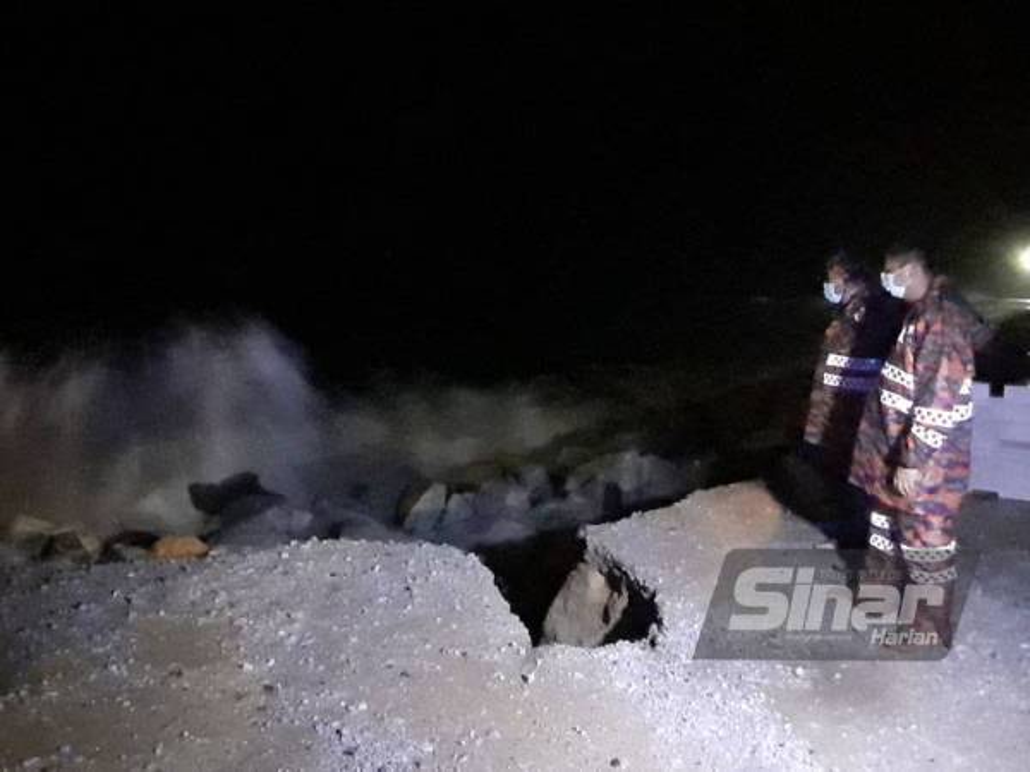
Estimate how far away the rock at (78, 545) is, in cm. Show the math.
Endpoints: (47, 544), (103, 551)
Actual size: about 34.6 cm
Size in the image = sqrt((103 - 47)^2 + (551 - 544)^2) = 56 px
Focal length: about 1000 px
Distance = focal length * actual size / size in the image = 1000 * 34.6 / 56 = 617.9 cm
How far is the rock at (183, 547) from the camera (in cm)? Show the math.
Endpoints: (151, 548), (209, 547)
Actual size: about 35.6 cm
Size in the image = sqrt((209 - 151)^2 + (548 - 547)^2) = 58 px
Distance = focal length * actual size / size in the image = 1000 * 35.6 / 58 = 613.8 cm
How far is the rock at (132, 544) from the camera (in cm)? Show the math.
Endpoints: (103, 545), (153, 545)
Actual size: about 30.0 cm
Size in the image = 153 - 103 = 50 px
Distance = focal length * actual size / size in the image = 1000 * 30.0 / 50 = 600.0 cm
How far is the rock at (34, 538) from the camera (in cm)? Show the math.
Endpoints: (7, 527), (52, 544)
Actual size: about 30.2 cm
Size in the image = sqrt((52 - 7)^2 + (544 - 527)^2) = 48 px
Distance = focal length * actual size / size in the image = 1000 * 30.2 / 48 = 629.2 cm
